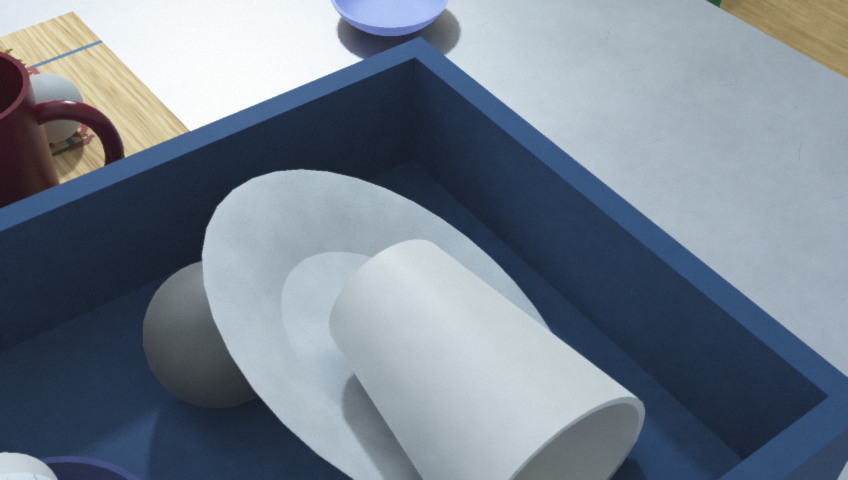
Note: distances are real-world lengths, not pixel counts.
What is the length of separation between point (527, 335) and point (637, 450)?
13.2 centimetres

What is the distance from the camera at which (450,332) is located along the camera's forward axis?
0.389 m

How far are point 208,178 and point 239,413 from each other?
0.118m

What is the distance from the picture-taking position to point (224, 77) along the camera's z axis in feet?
2.227

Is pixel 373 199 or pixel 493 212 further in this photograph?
pixel 493 212

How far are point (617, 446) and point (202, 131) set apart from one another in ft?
0.823

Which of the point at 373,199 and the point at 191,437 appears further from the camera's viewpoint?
the point at 373,199

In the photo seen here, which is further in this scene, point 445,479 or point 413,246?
point 413,246

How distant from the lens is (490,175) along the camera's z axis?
56.1 centimetres

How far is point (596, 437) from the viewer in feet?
1.374

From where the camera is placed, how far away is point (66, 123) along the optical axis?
610 mm

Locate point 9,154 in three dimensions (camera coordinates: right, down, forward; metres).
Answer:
(-0.196, -0.040, 0.510)

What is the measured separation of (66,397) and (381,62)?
230 mm

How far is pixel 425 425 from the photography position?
381mm

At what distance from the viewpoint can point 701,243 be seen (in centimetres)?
58.8

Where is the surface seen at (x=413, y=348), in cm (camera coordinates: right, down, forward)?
(-0.4, 3.9, 39.1)

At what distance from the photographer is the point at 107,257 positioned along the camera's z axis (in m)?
0.523

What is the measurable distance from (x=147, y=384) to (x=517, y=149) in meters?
0.210

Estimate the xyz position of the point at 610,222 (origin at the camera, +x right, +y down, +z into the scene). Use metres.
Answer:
(0.085, -0.008, 0.493)

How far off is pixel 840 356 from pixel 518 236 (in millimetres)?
170

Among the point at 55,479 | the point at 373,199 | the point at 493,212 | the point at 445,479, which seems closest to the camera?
the point at 445,479

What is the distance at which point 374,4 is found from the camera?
73.4 centimetres

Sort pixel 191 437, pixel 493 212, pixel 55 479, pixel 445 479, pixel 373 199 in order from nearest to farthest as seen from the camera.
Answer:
1. pixel 445 479
2. pixel 55 479
3. pixel 191 437
4. pixel 373 199
5. pixel 493 212
